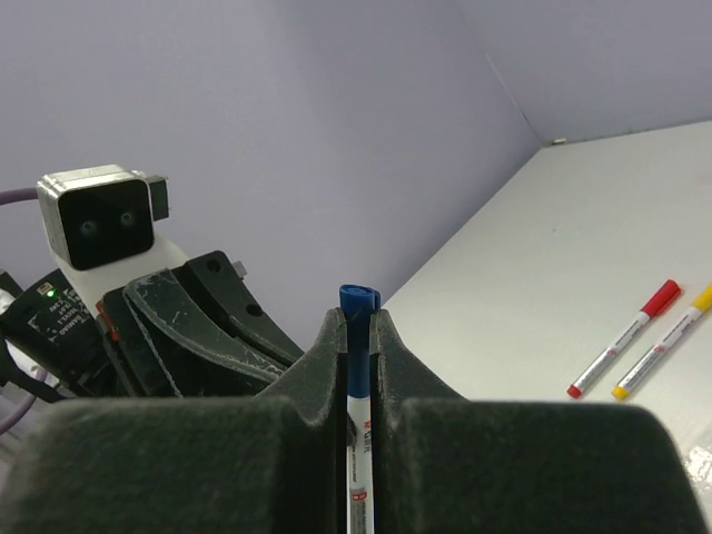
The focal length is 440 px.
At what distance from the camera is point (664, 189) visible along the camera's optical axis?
0.51m

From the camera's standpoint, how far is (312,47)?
71.7 centimetres

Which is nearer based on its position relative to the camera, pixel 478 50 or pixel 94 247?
pixel 94 247

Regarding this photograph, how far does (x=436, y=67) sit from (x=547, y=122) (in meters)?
0.24

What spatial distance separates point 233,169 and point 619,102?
625 millimetres

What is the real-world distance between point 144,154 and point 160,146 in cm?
2.7

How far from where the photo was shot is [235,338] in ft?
0.63

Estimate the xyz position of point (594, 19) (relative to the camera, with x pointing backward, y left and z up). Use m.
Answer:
(-0.617, -0.331, 0.363)

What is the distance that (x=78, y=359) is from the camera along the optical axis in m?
0.25

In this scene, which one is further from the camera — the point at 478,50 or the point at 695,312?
the point at 478,50

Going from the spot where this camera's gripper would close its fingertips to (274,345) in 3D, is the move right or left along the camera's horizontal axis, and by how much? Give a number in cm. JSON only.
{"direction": "left", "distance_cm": 3.8}

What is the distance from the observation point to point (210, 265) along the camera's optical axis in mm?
222

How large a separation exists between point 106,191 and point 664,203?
1.808ft

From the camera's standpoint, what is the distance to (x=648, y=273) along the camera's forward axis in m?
0.43

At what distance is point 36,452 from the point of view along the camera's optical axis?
0.107 ft

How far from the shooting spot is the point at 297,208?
0.75 metres

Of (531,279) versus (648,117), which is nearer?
(531,279)

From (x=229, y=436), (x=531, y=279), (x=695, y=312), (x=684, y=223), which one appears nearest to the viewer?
(x=229, y=436)

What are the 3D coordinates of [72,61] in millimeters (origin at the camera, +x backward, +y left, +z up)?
(-617, 416, 302)

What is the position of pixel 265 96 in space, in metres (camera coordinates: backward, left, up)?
(-0.707, 0.159, 0.287)

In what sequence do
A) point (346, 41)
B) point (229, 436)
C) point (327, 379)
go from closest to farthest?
point (229, 436)
point (327, 379)
point (346, 41)

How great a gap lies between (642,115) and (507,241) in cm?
28.8

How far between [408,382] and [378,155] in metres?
0.73

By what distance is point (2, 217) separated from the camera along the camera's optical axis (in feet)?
2.00

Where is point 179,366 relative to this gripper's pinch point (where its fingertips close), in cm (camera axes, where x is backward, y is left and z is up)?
(-4.5, 8.1, -2.6)

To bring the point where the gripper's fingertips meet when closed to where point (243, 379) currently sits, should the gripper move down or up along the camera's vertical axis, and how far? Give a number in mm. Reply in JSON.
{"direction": "down", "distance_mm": 29}

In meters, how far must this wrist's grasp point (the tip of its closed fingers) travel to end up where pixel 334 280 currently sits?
0.65
